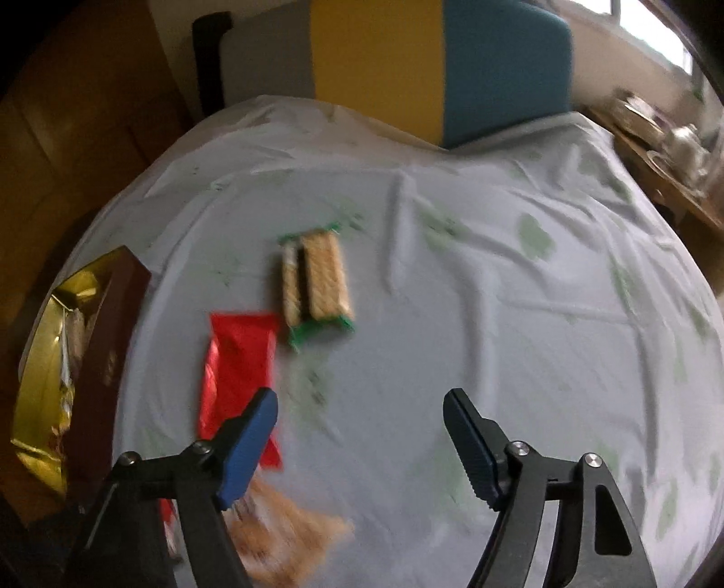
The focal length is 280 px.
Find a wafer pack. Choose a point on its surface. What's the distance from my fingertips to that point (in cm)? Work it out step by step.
Where the fingertips would meet: at (361, 392), depth ≈ 12.9 cm
Wafer pack: at (316, 280), depth ≈ 21.0 cm
Ahead = object depth − fingertip depth = 21.0 − 12.9 = 8.1 cm
Right of the fingertips ≈ -3.3 cm
Down from the fingertips ≈ -6.3 cm
Straight-line distance = √(ahead² + right² + down²) = √(8.1² + (-3.3)² + (-6.3)²) = 10.8 cm
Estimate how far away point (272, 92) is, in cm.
64.2
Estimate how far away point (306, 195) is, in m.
0.29
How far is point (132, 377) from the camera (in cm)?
19.2
